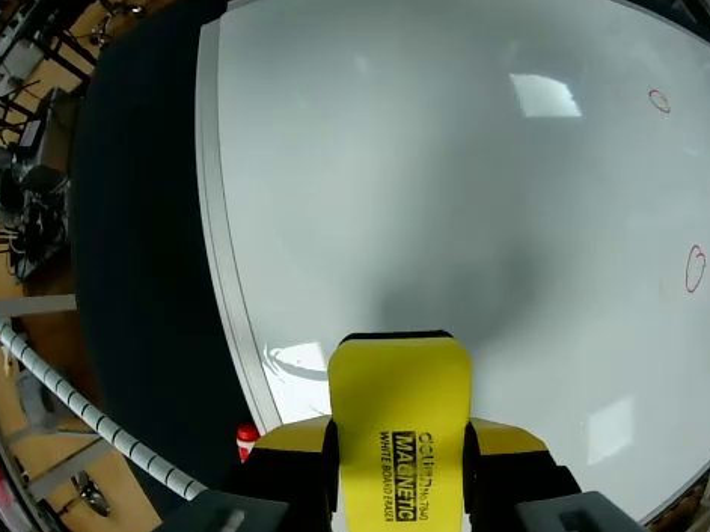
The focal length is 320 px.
Question: From where the camera sits, does the point at (558,143) lie nearer than the eraser located at (397,436)? True or false?
Answer: False

Question: Checking: how far is the eraser located at (397,436) from the point at (445,312)? A rough figure will do.
Answer: That's roughly 90 mm.

Question: Find the depth of the point at (445,312). A rough figure will do.
Answer: It's roughly 166 mm from the lens.

Question: Please give distance of the point at (516,504) from the point at (519,377). A rough figure will do.
Answer: That's roughly 133 mm.

